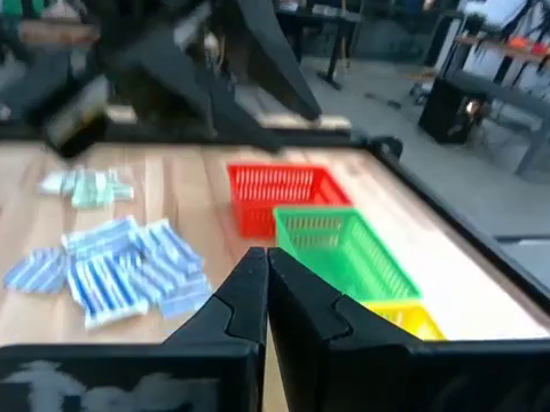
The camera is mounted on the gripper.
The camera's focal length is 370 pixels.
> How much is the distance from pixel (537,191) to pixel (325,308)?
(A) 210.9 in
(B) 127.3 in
(B) 127.3 in
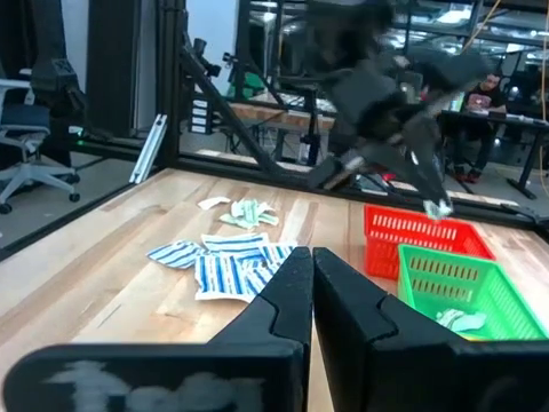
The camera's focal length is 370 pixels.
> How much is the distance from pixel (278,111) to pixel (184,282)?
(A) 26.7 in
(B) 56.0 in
(B) 56.0 in
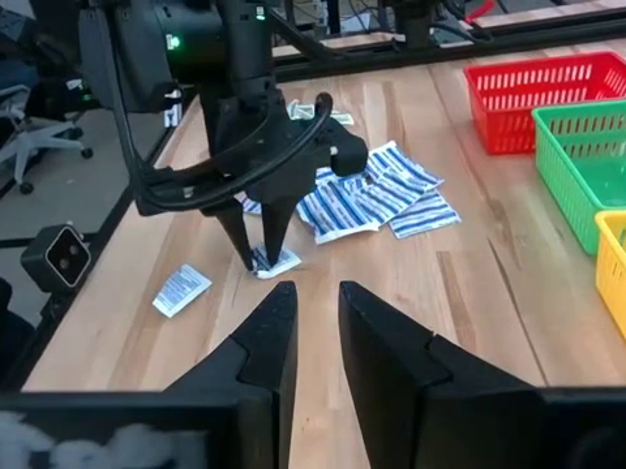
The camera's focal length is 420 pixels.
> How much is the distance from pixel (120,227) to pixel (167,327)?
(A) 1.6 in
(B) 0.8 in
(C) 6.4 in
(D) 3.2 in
(C) 6.4 in
